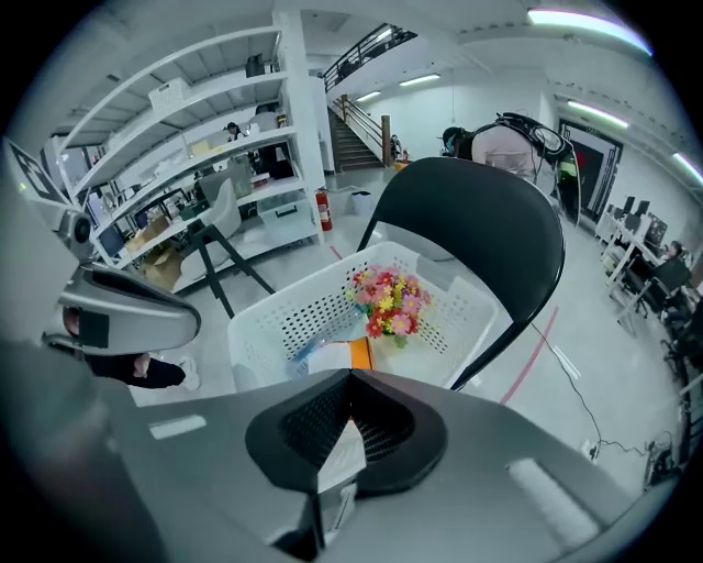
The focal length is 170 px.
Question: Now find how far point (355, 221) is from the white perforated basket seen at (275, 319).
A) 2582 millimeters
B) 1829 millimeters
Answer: B)

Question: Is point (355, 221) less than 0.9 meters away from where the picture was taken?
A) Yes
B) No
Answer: B)

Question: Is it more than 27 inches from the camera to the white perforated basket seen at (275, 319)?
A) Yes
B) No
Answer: B)

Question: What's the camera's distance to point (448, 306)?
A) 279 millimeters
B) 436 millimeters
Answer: A)

